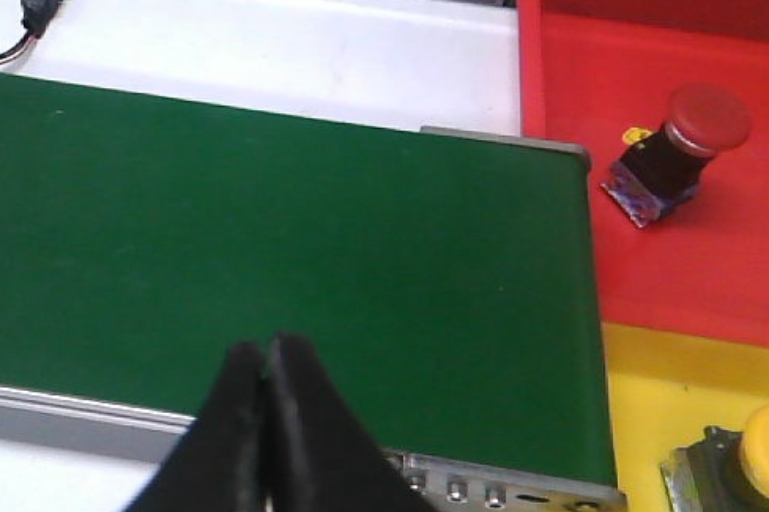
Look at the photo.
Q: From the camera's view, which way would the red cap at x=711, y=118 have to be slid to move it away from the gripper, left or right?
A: Right.
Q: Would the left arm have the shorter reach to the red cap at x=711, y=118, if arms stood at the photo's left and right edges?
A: No.
